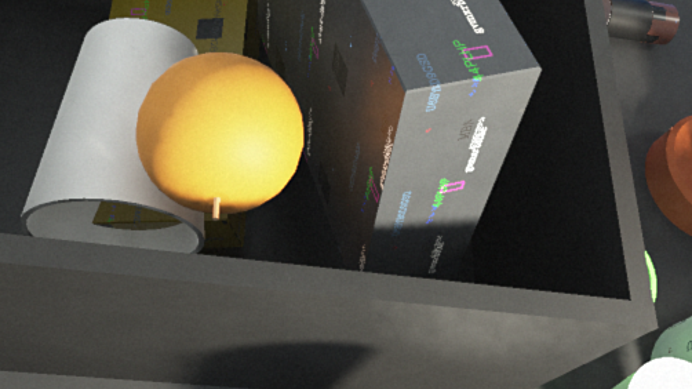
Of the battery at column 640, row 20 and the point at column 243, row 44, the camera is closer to the point at column 243, row 44.
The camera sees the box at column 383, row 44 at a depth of 12.0 inches.
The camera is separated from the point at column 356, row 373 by 17.1 inches.
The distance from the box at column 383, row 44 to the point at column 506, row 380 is 8.7 inches.
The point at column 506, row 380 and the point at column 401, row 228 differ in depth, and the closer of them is the point at column 401, row 228.
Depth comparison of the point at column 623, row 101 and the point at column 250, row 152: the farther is the point at column 623, row 101.
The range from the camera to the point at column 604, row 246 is 15.1 inches.
